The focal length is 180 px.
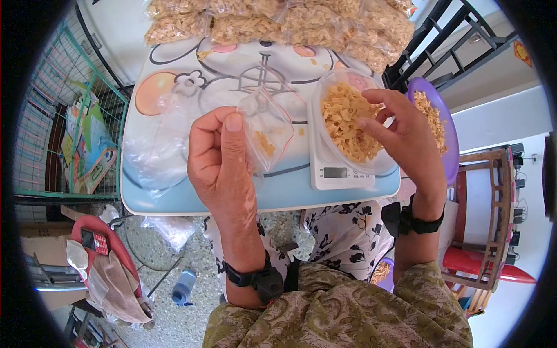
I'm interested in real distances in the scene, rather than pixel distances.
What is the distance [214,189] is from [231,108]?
7.4cm

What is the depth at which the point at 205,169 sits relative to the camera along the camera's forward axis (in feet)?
0.504

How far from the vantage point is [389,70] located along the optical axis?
1128mm

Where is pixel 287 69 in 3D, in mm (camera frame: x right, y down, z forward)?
(4, -208, 311)

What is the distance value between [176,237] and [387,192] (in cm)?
74.8

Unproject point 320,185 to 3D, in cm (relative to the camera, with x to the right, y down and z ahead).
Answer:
(5.6, 1.8, 28.7)

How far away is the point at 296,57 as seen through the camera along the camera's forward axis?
32.2 centimetres

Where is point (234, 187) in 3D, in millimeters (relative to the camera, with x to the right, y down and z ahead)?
(-45, 12, 154)

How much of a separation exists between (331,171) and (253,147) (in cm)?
16.8

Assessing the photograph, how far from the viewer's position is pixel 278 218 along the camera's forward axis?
815 millimetres

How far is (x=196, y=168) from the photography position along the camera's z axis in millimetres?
149

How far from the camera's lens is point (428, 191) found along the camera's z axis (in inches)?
6.56

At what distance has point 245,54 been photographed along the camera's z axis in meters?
0.291

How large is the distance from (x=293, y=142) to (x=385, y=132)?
0.500 feet

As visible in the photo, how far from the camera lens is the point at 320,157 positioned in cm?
28.8

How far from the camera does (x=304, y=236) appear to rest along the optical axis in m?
0.823
